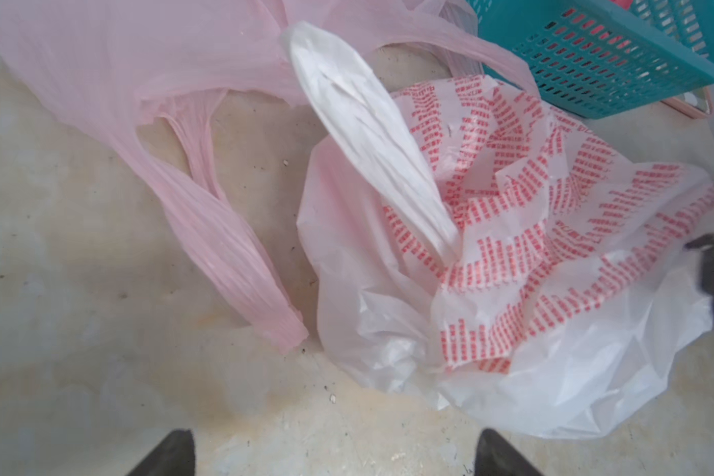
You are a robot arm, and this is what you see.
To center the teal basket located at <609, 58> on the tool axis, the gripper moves 22.9 cm right and 8.7 cm up.
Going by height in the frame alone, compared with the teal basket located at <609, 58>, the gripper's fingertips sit lower.
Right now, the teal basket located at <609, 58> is 34.4 cm from the gripper tips.
